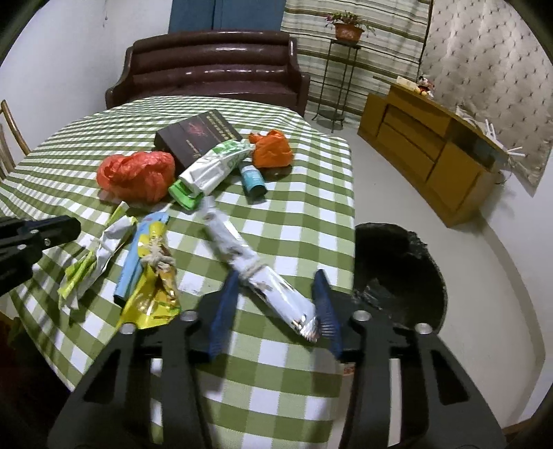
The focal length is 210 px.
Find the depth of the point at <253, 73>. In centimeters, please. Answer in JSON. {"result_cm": 176.5}
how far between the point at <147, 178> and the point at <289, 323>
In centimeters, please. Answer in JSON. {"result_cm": 15.2}
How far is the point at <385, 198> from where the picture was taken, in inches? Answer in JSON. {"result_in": 48.9}
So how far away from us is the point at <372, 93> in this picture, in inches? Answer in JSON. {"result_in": 63.9}
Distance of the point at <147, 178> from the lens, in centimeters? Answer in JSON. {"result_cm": 15.0}
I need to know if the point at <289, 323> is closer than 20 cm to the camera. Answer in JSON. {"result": true}
